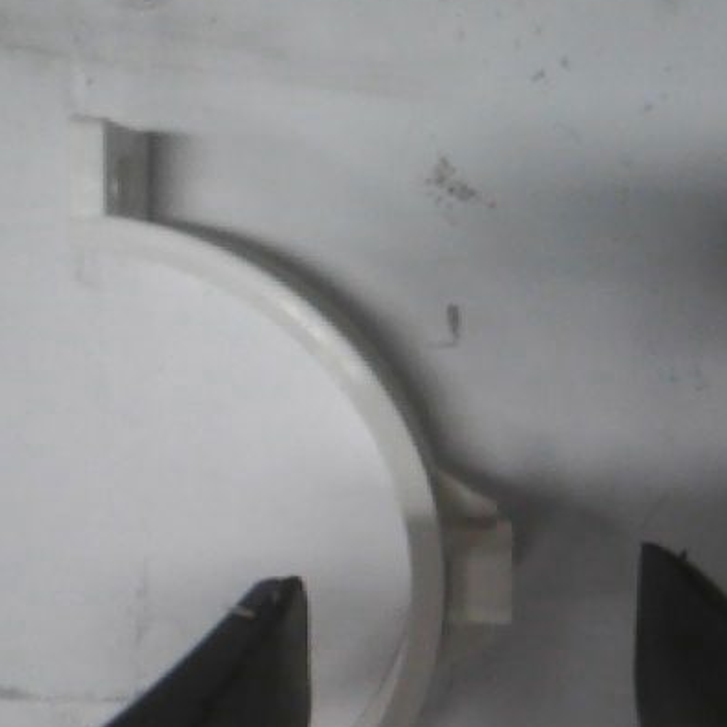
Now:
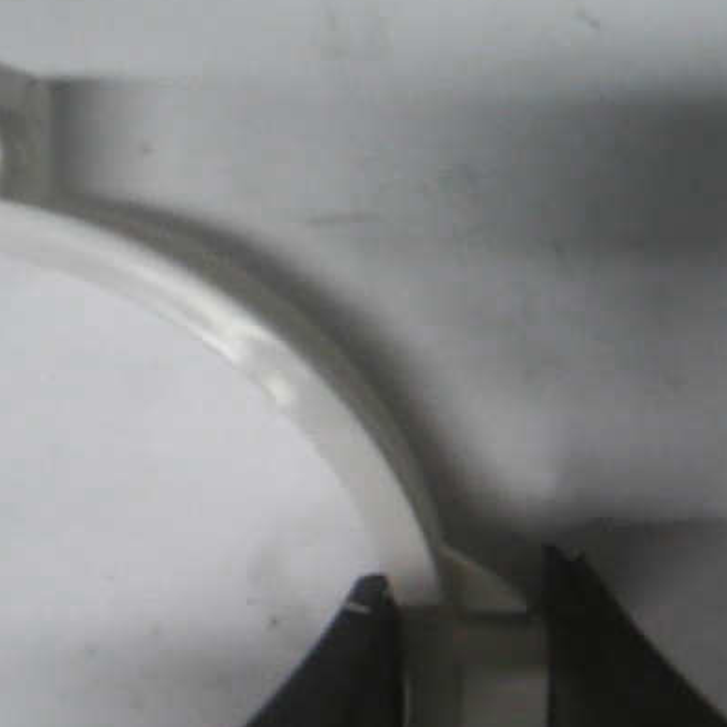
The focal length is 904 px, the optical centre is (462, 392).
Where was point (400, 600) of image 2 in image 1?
on the gripper
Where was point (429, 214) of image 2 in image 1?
out of view
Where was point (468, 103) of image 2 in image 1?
out of view
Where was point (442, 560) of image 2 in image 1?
moved
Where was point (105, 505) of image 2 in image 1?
out of view
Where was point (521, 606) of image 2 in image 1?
on the gripper
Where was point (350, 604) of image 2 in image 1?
on the gripper
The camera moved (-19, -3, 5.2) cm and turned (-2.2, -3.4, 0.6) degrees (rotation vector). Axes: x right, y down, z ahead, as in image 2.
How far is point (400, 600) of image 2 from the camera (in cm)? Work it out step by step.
Same point in image 1: it moves with the camera, so can't triangulate
Depth ≈ 10.7 cm
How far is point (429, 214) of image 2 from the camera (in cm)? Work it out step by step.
Same point in image 1: out of view, so can't triangulate
Depth ≈ 12.2 cm
